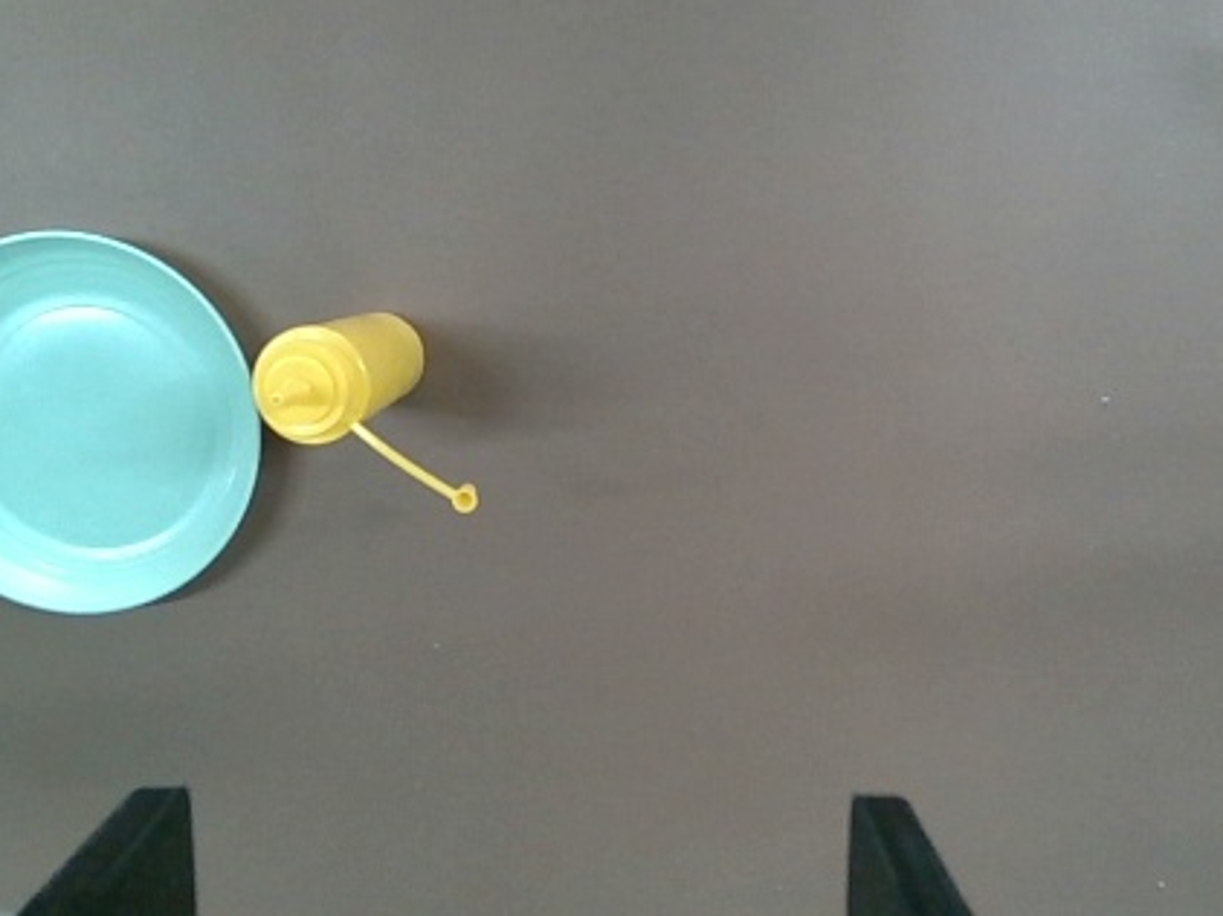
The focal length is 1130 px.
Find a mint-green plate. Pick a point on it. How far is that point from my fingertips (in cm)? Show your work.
Where the fingertips would meet: at (530, 819), depth ≈ 16.4 cm
Mint-green plate: at (65, 413), depth ≈ 59.1 cm
Forward = object depth - fingertip depth = 59.1 - 16.4 = 42.7 cm
Right of the fingertips ≈ -27.5 cm
Down from the fingertips ≈ -5.9 cm
Total distance = √(forward² + right² + down²) = √(42.7² + (-27.5)² + (-5.9)²) = 51.1 cm
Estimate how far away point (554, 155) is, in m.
0.572
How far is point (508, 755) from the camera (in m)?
0.621
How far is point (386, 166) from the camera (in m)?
0.574
